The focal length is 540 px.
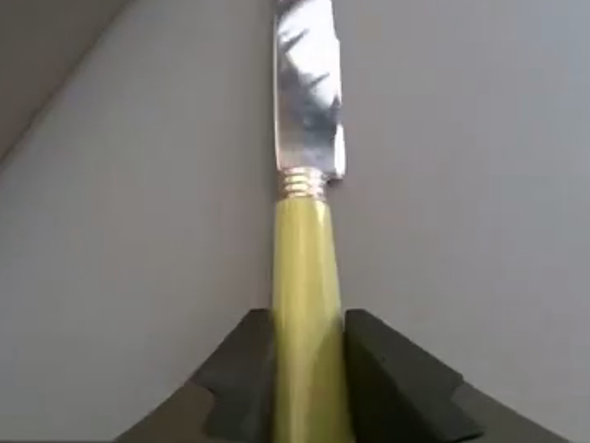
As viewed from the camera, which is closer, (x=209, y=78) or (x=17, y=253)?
(x=17, y=253)

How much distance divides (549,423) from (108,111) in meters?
0.10

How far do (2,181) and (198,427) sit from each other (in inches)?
2.80

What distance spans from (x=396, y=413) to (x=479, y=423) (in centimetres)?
1.2

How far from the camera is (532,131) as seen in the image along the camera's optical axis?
0.411ft

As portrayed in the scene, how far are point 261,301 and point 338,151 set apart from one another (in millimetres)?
34

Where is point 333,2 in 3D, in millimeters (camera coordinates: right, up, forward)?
(9, 55, 137)

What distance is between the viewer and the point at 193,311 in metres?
0.10

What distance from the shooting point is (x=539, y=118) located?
0.418 ft

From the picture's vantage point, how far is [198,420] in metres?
0.06

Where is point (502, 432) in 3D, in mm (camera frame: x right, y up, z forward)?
(23, -24, 61)

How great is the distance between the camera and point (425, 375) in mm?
76

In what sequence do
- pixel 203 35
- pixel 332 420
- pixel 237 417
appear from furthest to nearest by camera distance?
1. pixel 203 35
2. pixel 332 420
3. pixel 237 417

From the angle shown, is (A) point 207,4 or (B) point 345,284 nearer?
(B) point 345,284

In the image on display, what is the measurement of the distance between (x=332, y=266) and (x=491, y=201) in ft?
0.13

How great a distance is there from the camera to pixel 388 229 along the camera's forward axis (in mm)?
108

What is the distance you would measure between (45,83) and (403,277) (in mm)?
86

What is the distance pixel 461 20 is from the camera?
0.459ft

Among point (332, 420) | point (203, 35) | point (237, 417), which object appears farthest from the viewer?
point (203, 35)

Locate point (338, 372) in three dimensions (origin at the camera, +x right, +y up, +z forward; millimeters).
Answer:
(7, -24, 87)

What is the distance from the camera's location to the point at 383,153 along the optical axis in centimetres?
11.7

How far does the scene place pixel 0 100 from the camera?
111 mm

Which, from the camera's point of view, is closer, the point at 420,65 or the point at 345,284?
the point at 345,284
